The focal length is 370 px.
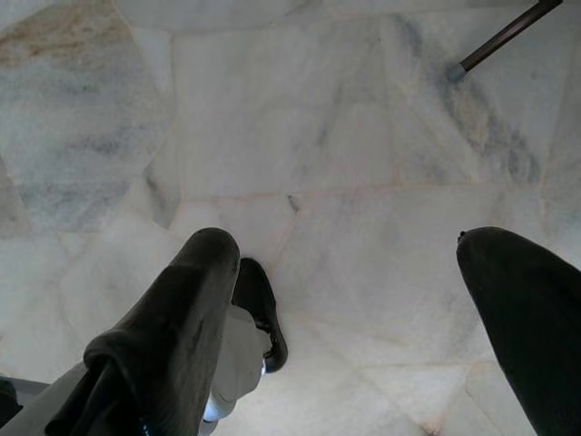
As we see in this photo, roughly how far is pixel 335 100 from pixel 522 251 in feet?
1.985

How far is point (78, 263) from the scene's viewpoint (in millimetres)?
655

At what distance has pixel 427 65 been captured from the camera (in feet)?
2.119

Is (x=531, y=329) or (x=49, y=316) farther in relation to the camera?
(x=49, y=316)

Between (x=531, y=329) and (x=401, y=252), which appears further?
(x=401, y=252)

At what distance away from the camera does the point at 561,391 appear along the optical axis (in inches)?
2.67

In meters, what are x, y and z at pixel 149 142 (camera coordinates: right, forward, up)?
(-0.253, 0.657, 0.128)

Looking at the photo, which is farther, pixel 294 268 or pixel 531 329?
pixel 294 268

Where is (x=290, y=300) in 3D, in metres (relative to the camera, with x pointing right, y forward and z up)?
(0.001, 0.640, -0.151)

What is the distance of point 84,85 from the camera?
0.664 meters

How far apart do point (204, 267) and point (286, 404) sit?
2.100 feet

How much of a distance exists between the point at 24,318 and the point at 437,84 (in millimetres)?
846

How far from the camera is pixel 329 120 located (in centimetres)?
64.7

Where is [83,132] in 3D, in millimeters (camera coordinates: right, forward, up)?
(-374, 663, 148)

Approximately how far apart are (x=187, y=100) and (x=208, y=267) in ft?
2.088

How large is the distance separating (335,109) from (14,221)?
24.11 inches

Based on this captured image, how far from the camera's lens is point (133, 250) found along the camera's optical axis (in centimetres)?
65.2

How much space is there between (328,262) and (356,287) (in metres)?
0.066

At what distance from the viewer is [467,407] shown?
0.630 m

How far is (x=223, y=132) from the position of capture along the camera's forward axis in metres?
0.652

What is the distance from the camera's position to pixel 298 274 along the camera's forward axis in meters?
0.641
